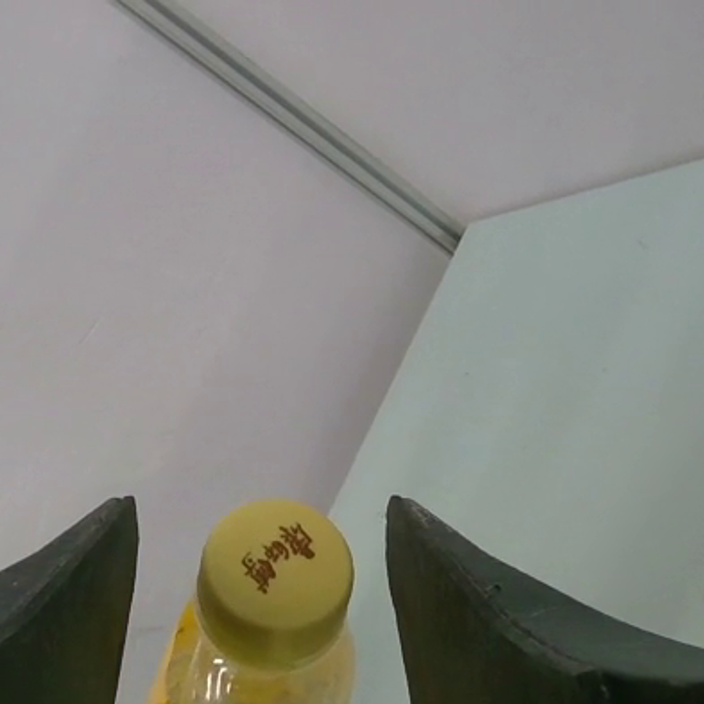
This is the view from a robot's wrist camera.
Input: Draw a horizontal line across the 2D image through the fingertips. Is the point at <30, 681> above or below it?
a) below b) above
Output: a)
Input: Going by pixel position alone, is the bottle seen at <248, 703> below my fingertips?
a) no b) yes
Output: b)
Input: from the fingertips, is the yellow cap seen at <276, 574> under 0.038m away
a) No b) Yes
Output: b)
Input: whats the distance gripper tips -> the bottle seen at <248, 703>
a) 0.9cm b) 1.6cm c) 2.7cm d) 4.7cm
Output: d)
